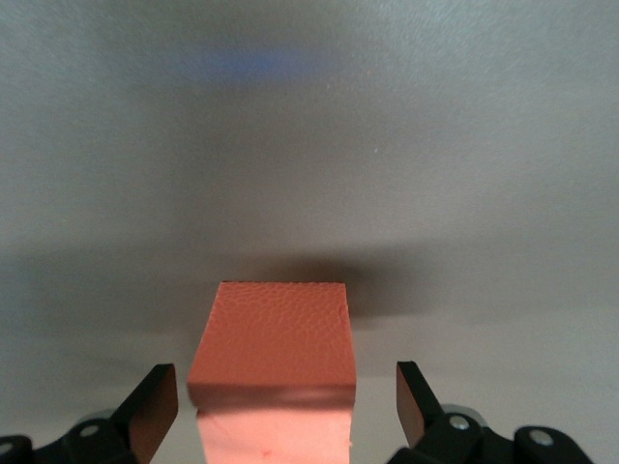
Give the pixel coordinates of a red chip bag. I can't see the red chip bag here.
